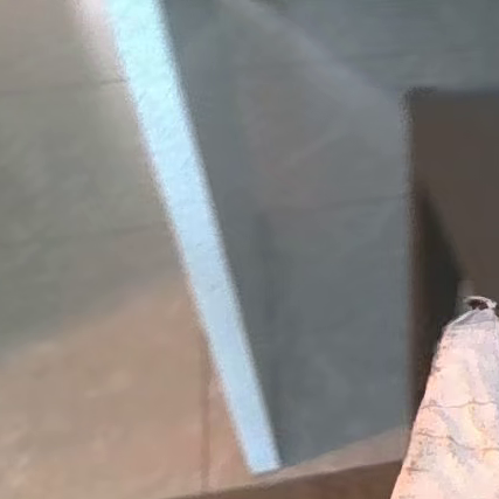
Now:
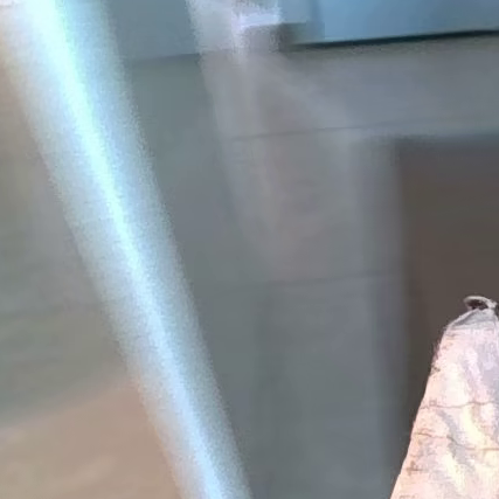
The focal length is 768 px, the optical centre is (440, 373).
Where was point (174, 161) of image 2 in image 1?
[209, 96]
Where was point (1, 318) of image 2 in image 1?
[13, 246]
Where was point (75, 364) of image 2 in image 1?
[90, 287]
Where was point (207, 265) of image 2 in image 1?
[231, 190]
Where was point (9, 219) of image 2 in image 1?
[7, 151]
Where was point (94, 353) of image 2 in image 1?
[106, 277]
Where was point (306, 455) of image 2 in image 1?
[313, 365]
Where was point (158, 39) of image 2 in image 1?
out of view
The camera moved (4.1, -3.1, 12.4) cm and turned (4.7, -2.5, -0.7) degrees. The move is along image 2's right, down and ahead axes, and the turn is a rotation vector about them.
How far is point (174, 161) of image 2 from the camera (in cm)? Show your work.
In image 1: (209, 96)
Lens distortion: small
Corrected for the turn = (209, 96) rotated by (-4.7, 2.5, 0.7) degrees = (253, 166)
Shift in x = 253 - 174 = 79 px
Pixels from centre = 253 - 440 = -187 px
Depth = (focal length · move right - pixels from centre · move ahead) / shift = (768 · 4.1 - (-187) · 12.4) / 79 = (3148.8 - (-2318.8)) / 79 = 5467.6 / 79 = 69.2 cm
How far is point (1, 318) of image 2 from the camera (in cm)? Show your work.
In image 1: (13, 246)
Lens distortion: small
Corrected for the turn = (13, 246) rotated by (-4.7, 2.5, 0.7) degrees = (61, 307)
Shift in x = 61 - 1 = 60 px
Pixels from centre = 61 - 440 = -379 px
Depth = (focal length · move right - pixels from centre · move ahead) / shift = (768 · 4.1 - (-379) · 12.4) / 60 = (3148.8 - (-4699.6)) / 60 = 7848.4 / 60 = 130.8 cm
